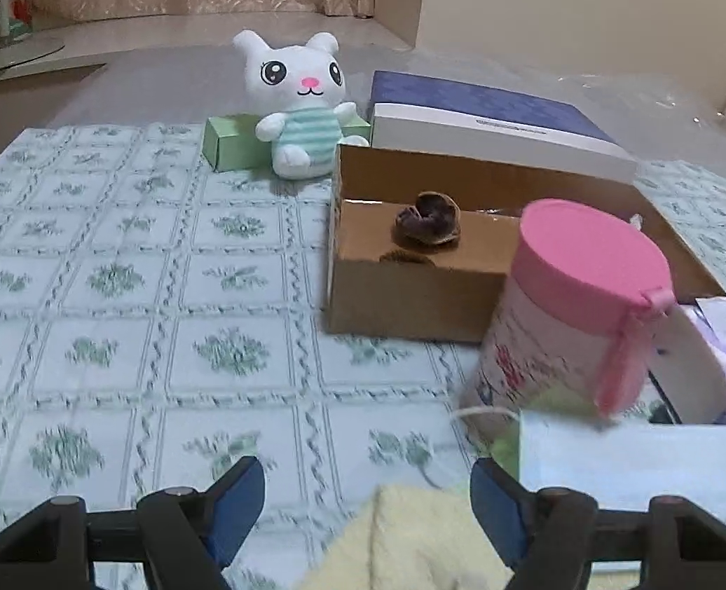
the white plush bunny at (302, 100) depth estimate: 531 mm
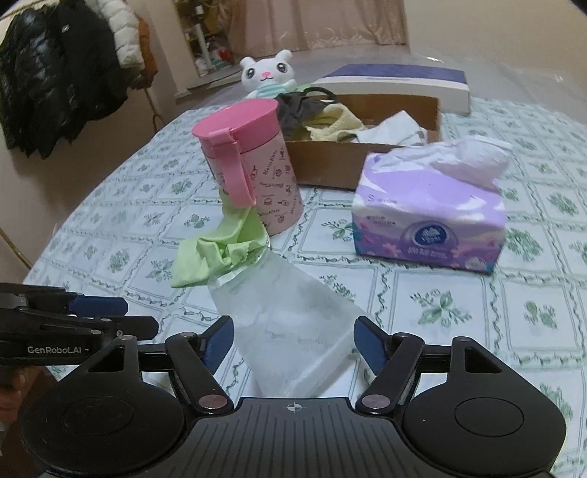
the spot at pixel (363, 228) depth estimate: 231 mm
